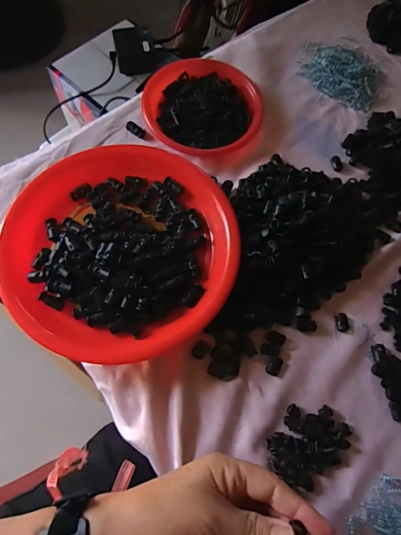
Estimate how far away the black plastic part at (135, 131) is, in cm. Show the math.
Edges: (126, 123), (145, 136)
Real size ≈ 3.2 cm
Size in the image = √((145 - 126)² + (136 - 123)²) = 23 px
Focal length ≈ 360 px
Distance from the camera = focal length × real size / size in the image = 360 × 3.2 / 23 = 50.1 cm
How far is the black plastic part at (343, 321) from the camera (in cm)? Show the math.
Edges: (342, 312), (342, 333)
Real size ≈ 2.4 cm
Size in the image = 333 - 312 = 21 px
Distance from the camera = focal length × real size / size in the image = 360 × 2.4 / 21 = 41.1 cm
